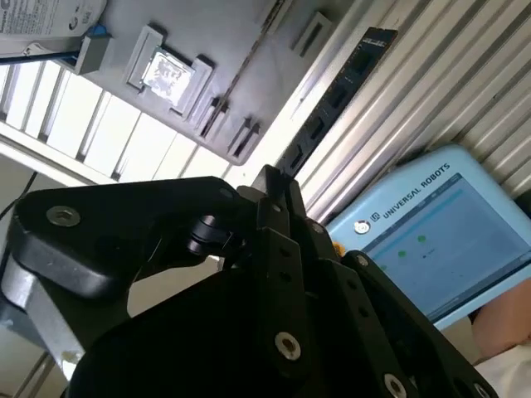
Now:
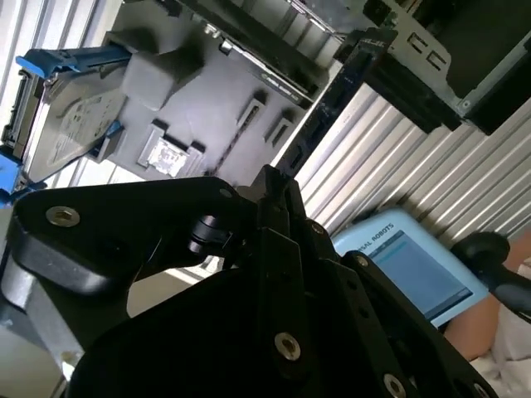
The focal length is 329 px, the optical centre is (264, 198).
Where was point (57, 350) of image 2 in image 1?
on the gripper
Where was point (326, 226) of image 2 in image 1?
[361, 173]
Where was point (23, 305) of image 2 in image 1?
on the gripper
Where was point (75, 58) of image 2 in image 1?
out of view
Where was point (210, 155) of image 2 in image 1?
[221, 73]
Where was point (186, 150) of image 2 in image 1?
[190, 65]
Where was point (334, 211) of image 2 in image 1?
[371, 155]
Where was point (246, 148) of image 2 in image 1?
[266, 62]
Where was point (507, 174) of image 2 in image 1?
out of view
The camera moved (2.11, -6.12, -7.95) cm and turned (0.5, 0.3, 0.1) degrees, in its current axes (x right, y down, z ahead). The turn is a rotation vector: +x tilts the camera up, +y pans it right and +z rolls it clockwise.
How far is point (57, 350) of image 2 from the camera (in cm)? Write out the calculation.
Same point in image 1: it moves with the camera, so can't triangulate
Depth ≈ 6.4 cm
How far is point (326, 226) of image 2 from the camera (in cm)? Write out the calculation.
Same point in image 1: (361, 173)
Lens distortion: small
Corrected for the turn = (361, 173) rotated by (-0.5, -0.3, -0.1) degrees = (359, 176)
Shift in y = 176 − 226 = -50 px
Pixels from centre = 176 − 198 = -22 px
Depth = (focal length × move down − pixels from centre × move ahead) ÷ shift = (329 × (-6.12) − (-22) × (-7.95)) ÷ (-50) = (-2013.48 − 174.9) ÷ (-50) = -2188.38 ÷ (-50) = 43.8 cm
